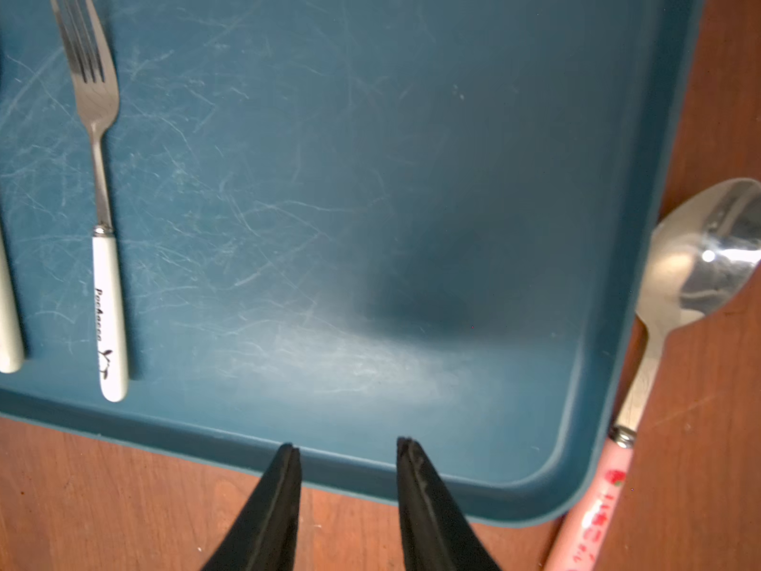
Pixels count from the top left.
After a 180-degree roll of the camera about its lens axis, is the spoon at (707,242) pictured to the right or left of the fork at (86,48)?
left
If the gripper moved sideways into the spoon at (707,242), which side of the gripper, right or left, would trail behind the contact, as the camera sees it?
left
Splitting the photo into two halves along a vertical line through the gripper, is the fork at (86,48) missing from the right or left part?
right
